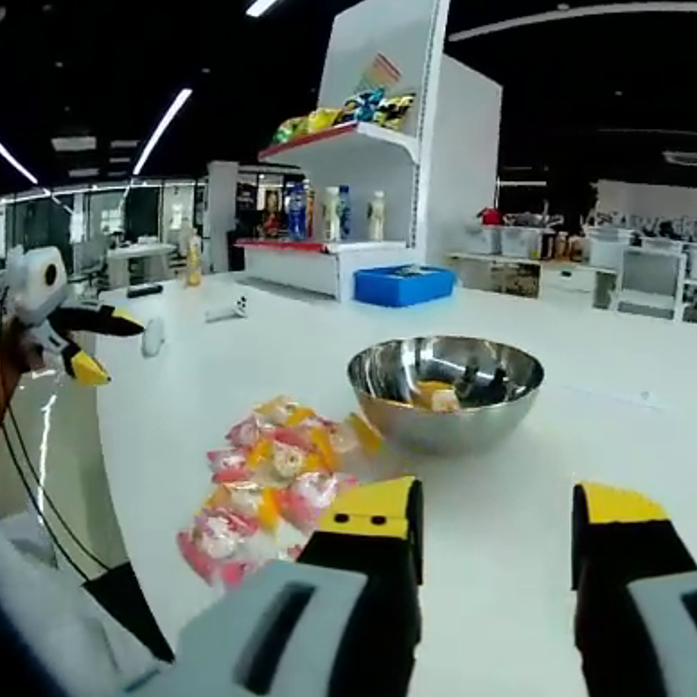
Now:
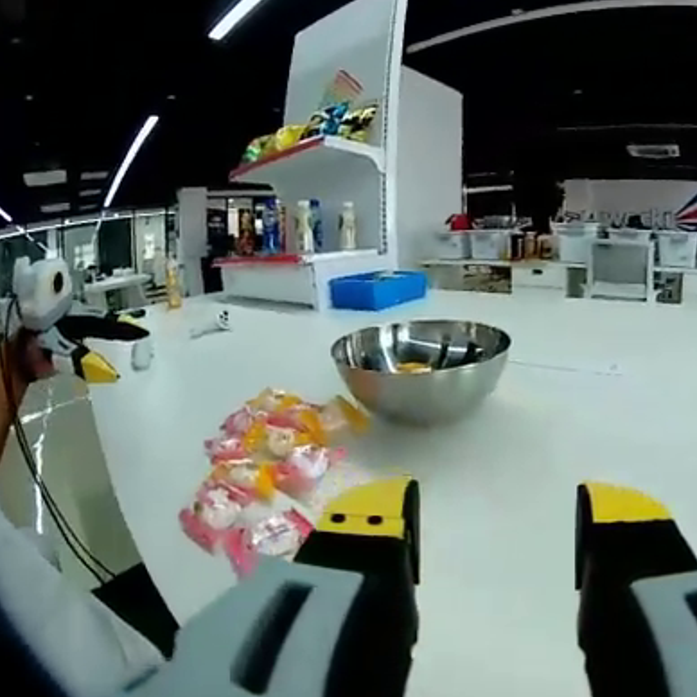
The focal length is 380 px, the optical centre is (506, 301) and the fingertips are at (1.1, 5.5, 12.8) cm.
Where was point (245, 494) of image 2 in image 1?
[247, 525]
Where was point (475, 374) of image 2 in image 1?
[503, 412]
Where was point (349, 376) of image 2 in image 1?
[366, 401]
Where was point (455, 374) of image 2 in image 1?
[483, 413]
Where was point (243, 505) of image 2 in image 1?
[245, 536]
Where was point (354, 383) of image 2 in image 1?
[371, 409]
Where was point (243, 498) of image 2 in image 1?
[245, 529]
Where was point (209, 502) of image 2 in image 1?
[208, 531]
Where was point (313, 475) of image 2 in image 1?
[320, 504]
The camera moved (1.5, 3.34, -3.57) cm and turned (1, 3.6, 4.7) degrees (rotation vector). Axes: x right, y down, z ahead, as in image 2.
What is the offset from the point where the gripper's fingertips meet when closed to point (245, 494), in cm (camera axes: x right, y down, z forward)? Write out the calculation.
Same point in image 1: (247, 525)
Lens distortion: too large to triangulate
Depth ≈ 21.6 cm
Right of the camera ≈ -20.5 cm
Down from the camera ≈ 15.2 cm
Offset = (right, down, depth) - fingertips = (-20.5, 15.2, 21.6) - (1.1, 5.5, 12.8) = (-21.6, 9.7, 8.8) cm
Between the fingers? no
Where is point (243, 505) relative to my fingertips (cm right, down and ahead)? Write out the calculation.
Same point in image 1: (245, 536)
Lens distortion: too large to triangulate
Depth ≈ 21.2 cm
Right of the camera ≈ -20.7 cm
Down from the camera ≈ 16.1 cm
Offset = (right, down, depth) - fingertips = (-20.7, 16.1, 21.2) - (1.1, 5.5, 12.8) = (-21.8, 10.6, 8.4) cm
Between the fingers? no
